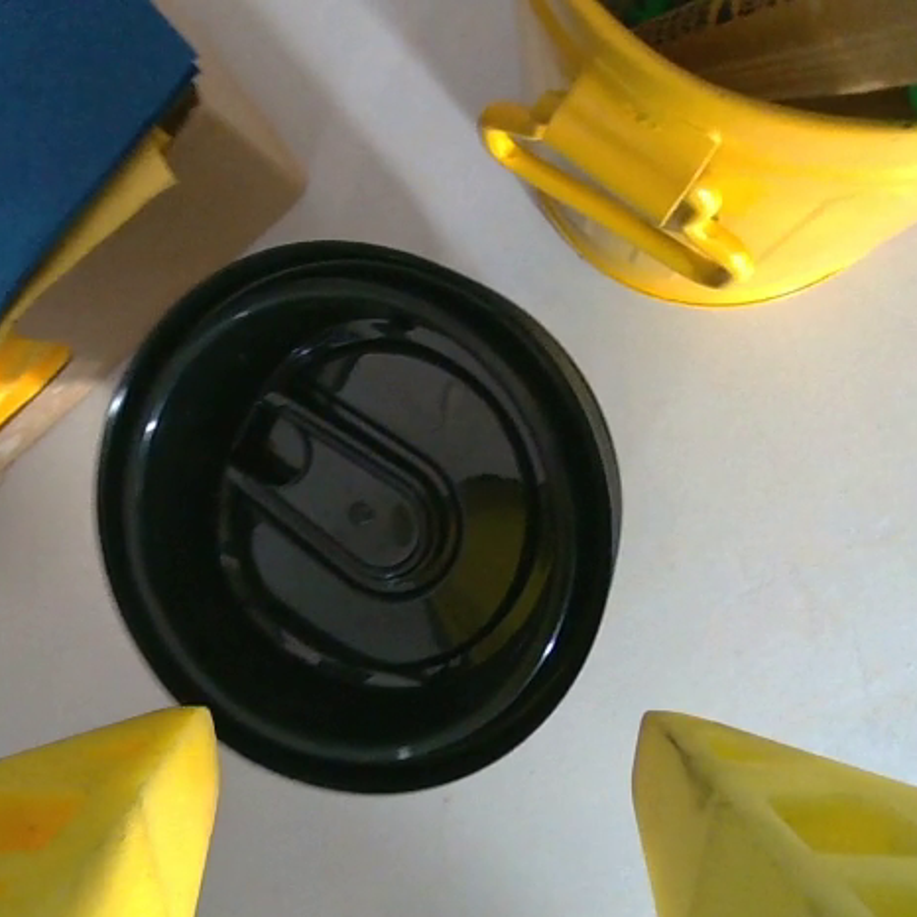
### Where, left or right, would the yellow pot at x=715, y=178 be in a left-right mirrored copy of the picture?
Options: right | left
left

### If this photo were printed on thin paper and viewed from the printed side, on which side would the yellow pot at x=715, y=178 be: right or left?
Options: left | right
right

